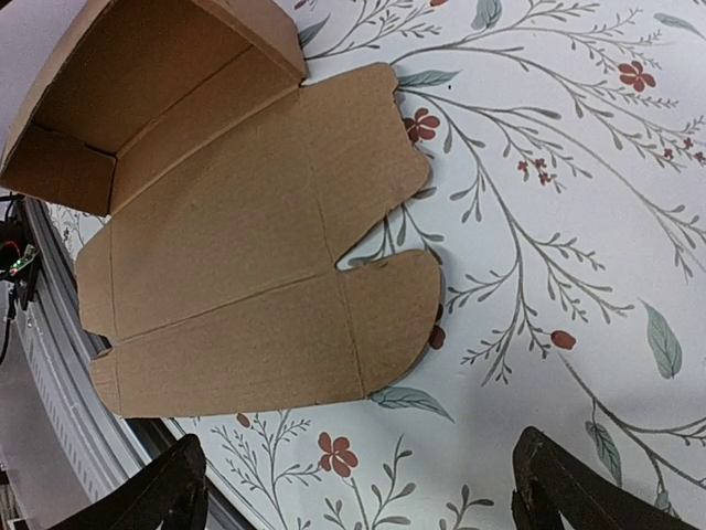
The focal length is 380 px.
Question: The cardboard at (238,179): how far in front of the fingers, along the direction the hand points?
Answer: 0.111m

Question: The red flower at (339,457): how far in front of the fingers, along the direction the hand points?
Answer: 0.028m

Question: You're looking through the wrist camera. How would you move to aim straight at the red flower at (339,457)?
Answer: Left: 0.007m / down: 0.039m

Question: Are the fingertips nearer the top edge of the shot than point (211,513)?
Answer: Yes

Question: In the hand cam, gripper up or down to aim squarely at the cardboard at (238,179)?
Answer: Up

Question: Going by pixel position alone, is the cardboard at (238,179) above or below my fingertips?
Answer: Above

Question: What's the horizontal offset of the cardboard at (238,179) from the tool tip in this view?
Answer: Left: 0.056m

